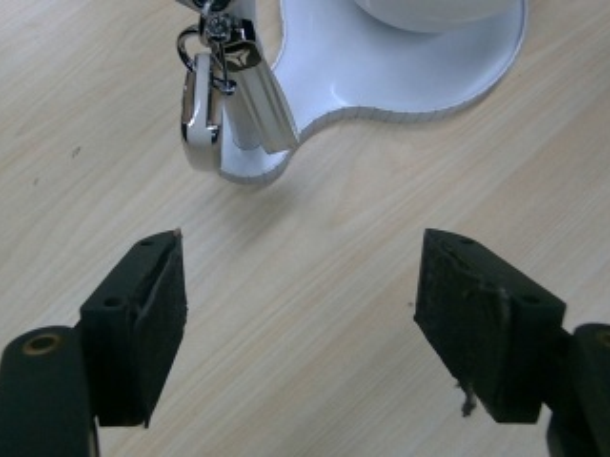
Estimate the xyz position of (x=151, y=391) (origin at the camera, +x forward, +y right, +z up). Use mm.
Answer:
(74, -29, -30)

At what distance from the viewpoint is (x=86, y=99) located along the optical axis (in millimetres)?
280

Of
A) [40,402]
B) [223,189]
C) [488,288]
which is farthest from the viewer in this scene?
[223,189]

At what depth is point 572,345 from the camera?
0.069 metres

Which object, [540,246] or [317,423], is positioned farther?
[540,246]

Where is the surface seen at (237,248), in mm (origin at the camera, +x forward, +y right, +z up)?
(268, -45, -13)

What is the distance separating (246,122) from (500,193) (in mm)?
174

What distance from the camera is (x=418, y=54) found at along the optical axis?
0.282m

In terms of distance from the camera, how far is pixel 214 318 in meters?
0.260

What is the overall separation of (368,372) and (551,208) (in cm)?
16.2

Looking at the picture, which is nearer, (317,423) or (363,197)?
(317,423)

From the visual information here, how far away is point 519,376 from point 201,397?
0.717 feet

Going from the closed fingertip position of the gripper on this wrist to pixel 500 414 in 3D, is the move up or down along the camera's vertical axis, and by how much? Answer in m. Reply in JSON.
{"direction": "down", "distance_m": 0.026}

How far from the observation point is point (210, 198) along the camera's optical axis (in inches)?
10.73

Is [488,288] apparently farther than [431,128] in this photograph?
No

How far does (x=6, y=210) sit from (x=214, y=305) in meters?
0.157

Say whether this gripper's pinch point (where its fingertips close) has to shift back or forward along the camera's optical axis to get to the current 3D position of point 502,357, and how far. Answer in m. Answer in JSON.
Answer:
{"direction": "back", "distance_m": 0.040}

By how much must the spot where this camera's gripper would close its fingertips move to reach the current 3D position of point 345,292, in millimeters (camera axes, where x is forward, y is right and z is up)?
(153, 25, -33)

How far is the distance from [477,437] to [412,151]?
0.601 ft

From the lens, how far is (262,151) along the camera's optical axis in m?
0.266

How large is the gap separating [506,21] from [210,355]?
11.66 inches

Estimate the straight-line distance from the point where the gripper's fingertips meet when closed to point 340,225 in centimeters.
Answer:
16.2

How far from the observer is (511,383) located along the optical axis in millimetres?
75

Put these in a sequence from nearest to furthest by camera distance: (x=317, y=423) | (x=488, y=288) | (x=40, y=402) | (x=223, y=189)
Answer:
1. (x=40, y=402)
2. (x=488, y=288)
3. (x=317, y=423)
4. (x=223, y=189)

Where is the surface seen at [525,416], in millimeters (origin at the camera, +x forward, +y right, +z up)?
(76, 39, -33)

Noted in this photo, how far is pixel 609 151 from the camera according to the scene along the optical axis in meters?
0.295

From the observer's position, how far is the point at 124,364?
2.66 inches
